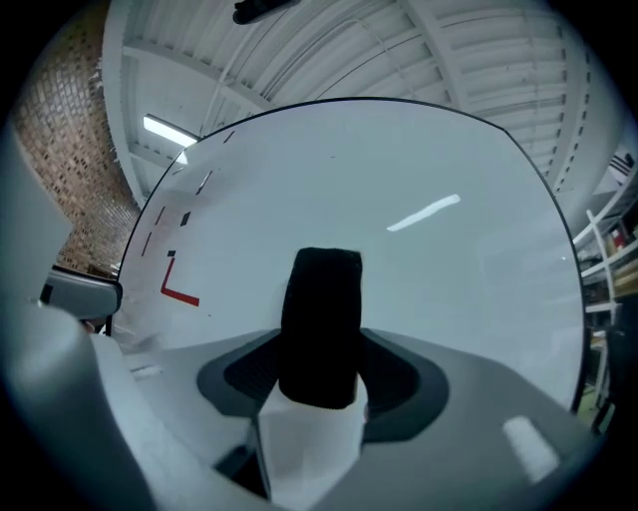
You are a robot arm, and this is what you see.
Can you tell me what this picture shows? It's a fisheye view from a gripper or robot wrist, with a black-tipped part in front of a large, glossy white panel, and a white beamed ceiling and brick wall behind.
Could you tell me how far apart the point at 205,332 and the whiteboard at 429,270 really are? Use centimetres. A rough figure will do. 26
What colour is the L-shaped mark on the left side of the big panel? Red.
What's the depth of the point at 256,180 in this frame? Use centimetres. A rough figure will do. 22
